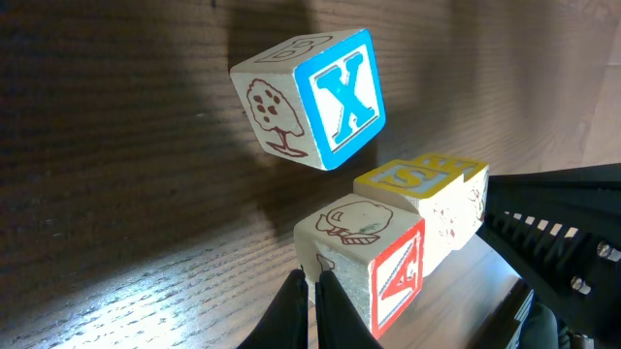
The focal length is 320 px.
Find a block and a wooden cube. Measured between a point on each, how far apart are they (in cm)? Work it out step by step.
Block: pixel (307, 83), depth ≈ 7.5 cm
Wooden cube: pixel (419, 188), depth ≈ 10.8 cm
Gap across the image ≈ 4.6 cm
Depth gap = 10.8 - 7.5 = 3.3 cm
Straight-line distance = sqrt(gap across the image^2 + depth gap^2) = sqrt(4.6^2 + 3.3^2) = 5.7 cm
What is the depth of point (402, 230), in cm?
9.3
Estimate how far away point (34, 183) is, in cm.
6.8
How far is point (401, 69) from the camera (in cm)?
15.1
